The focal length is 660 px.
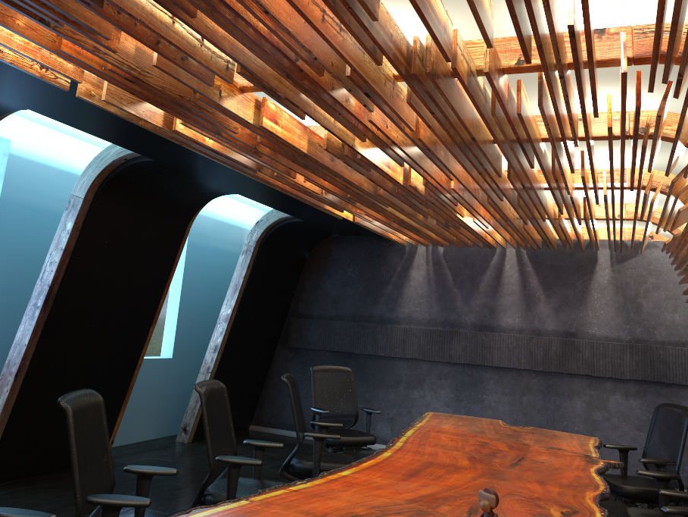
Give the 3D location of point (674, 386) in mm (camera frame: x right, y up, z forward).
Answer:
(4155, -1584, 8695)

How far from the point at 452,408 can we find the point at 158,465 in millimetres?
4047

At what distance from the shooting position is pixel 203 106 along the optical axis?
4147mm

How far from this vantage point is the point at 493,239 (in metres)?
9.32

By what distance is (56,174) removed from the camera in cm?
743

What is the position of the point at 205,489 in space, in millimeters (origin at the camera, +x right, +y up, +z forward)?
(-901, -1477, 4575)

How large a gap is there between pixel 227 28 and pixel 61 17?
753 millimetres

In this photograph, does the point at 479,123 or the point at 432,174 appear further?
the point at 432,174

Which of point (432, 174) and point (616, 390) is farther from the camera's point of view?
point (616, 390)

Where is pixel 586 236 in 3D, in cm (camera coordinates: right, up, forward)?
(335, 32, 927)

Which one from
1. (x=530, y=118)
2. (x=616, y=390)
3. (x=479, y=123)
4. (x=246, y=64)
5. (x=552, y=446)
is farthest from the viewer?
(x=616, y=390)

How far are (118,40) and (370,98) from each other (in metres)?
1.37

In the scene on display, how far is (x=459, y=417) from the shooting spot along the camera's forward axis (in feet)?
24.6

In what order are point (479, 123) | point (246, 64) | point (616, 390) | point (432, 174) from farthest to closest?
point (616, 390) → point (432, 174) → point (479, 123) → point (246, 64)

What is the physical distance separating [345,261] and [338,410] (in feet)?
11.0

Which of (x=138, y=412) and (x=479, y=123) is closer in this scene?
(x=479, y=123)

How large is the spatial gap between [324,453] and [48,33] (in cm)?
425

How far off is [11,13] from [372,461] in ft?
11.3

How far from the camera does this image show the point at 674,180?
481 centimetres

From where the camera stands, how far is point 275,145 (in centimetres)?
483

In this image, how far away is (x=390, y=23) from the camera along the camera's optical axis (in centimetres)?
303

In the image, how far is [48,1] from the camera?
2.69 meters

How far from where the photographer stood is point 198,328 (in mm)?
10226
